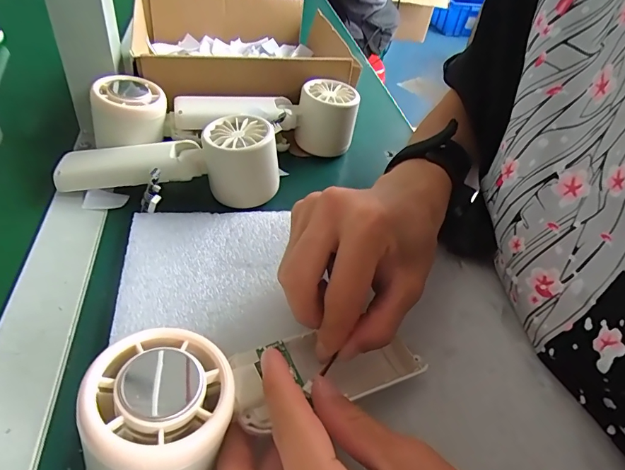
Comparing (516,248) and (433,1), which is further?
(433,1)

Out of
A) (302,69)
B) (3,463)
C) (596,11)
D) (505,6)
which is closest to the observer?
(3,463)

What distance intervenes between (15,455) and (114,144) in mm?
223

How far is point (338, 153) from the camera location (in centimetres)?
40.2

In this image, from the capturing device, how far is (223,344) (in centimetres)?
23.5

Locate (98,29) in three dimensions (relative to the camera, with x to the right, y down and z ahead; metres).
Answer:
(-0.199, -0.191, 0.386)

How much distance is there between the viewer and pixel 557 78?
0.774 feet

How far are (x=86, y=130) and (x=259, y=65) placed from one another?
16.9cm

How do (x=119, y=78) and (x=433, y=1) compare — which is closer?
(x=119, y=78)

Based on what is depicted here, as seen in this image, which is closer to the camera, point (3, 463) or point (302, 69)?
point (3, 463)

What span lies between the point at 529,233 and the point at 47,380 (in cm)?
28.1

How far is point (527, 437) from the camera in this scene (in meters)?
0.21

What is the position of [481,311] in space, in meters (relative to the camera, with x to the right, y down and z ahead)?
(0.110, 0.050, 0.271)

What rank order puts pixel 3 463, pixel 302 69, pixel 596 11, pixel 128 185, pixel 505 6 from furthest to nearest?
pixel 302 69 > pixel 128 185 > pixel 505 6 > pixel 596 11 > pixel 3 463

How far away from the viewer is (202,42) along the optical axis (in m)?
0.50

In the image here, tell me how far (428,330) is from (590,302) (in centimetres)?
8.9

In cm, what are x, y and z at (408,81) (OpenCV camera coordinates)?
(58.6, -94.1, 253.6)

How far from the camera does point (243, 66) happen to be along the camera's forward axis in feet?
1.23

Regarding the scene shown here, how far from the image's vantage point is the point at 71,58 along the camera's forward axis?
445mm

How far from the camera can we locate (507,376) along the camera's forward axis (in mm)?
236

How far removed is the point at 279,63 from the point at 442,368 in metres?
0.29

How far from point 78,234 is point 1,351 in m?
0.09

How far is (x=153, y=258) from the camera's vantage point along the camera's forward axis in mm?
271
